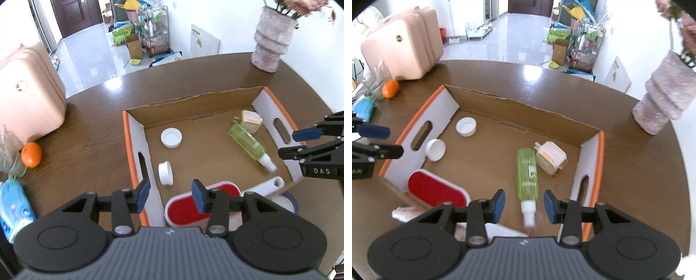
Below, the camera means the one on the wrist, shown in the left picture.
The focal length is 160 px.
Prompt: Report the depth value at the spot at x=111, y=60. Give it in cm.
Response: 192.4 centimetres

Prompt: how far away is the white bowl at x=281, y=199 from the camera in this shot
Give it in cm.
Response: 25.4 centimetres

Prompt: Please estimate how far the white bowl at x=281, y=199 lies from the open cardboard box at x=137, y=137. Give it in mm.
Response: 312 millimetres

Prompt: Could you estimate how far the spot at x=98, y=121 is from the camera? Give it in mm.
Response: 371 millimetres

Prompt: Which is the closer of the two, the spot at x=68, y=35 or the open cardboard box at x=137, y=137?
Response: the open cardboard box at x=137, y=137

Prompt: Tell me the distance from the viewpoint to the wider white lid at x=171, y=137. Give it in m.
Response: 0.320 metres

